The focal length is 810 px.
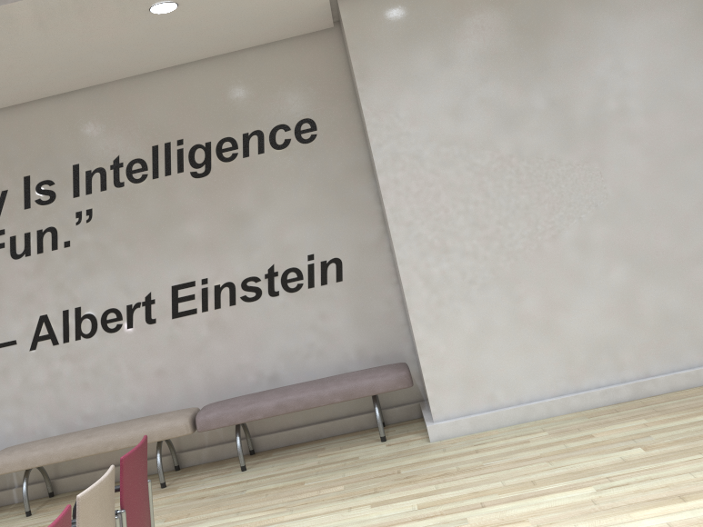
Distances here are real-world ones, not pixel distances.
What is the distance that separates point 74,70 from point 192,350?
2.60 metres

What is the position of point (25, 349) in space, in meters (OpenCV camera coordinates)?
(-2.96, 0.78, 7.22)

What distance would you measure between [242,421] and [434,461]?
1.71m

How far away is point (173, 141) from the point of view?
23.4 ft

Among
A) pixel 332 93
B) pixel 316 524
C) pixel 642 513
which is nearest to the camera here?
pixel 642 513

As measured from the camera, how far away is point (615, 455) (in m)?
5.08

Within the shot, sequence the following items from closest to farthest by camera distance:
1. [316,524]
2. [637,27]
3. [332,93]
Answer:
[316,524], [637,27], [332,93]

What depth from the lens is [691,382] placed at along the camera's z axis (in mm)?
6199

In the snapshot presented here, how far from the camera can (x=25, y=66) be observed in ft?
19.8

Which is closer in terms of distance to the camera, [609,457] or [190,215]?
[609,457]

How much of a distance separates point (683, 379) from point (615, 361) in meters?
0.50

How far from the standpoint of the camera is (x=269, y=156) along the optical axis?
7107 millimetres

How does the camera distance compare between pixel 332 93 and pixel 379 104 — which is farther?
pixel 332 93

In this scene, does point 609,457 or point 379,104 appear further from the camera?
point 379,104

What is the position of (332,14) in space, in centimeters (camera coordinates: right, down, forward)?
(-16, -212, 680)

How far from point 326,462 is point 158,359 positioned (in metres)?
1.89

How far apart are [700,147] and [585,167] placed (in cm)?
87

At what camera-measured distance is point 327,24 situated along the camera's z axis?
6.88 m

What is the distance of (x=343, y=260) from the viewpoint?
7133 mm

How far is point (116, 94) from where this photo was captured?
23.3 ft

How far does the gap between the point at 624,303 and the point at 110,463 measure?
15.1 ft

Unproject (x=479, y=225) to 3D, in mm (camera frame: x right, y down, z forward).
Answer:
(985, -292, 6248)

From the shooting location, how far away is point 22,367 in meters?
7.23
